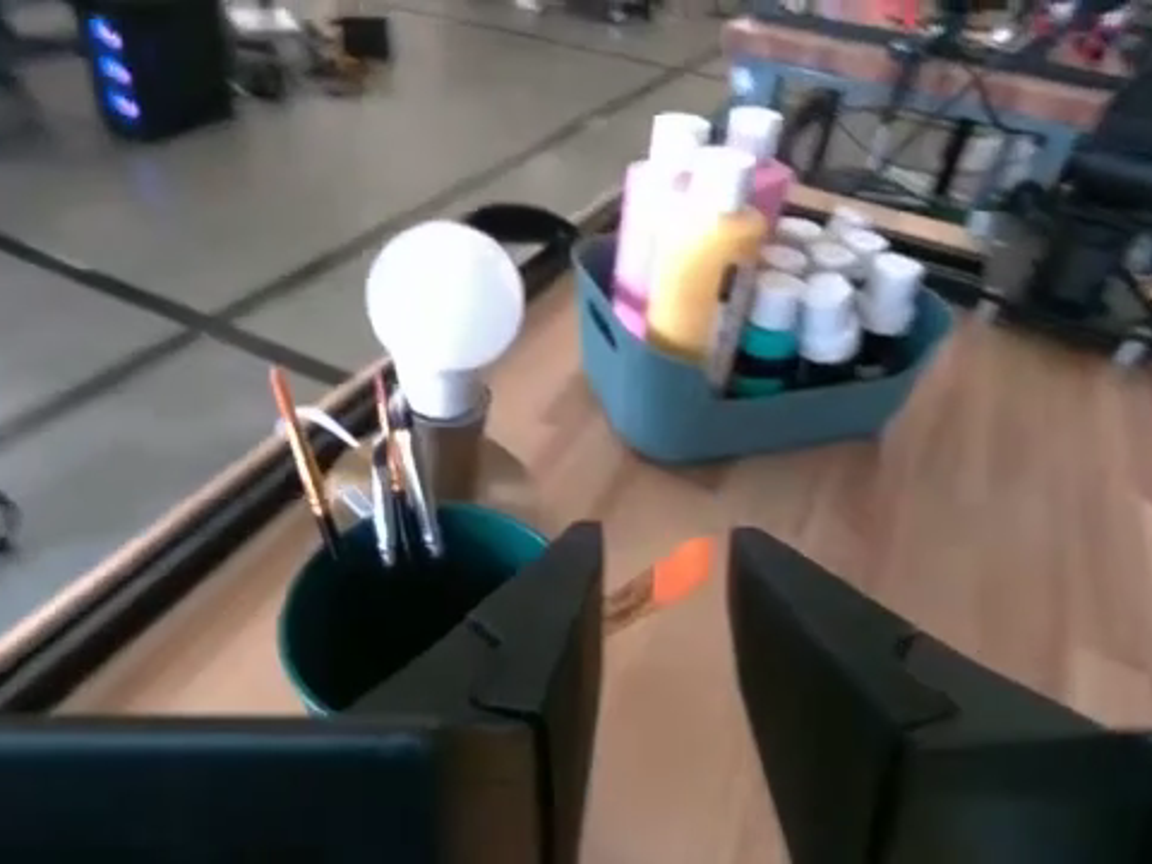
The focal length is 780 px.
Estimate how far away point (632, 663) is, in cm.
33.1
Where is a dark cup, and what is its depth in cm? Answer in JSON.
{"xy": [366, 615], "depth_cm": 23.7}
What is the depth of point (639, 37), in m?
5.135
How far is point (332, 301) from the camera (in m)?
2.214
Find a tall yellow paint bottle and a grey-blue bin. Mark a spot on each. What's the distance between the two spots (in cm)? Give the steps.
Tall yellow paint bottle: pixel (718, 229), depth ≈ 36.0 cm
Grey-blue bin: pixel (675, 421), depth ≈ 40.5 cm
Offset in the image plane ≈ 8.9 cm
Depth offset = 40.5 − 36.0 = 4.5 cm
Straight-line distance = √(offset in the image plane² + depth offset²) = √(8.9² + 4.5²) = 10.0 cm
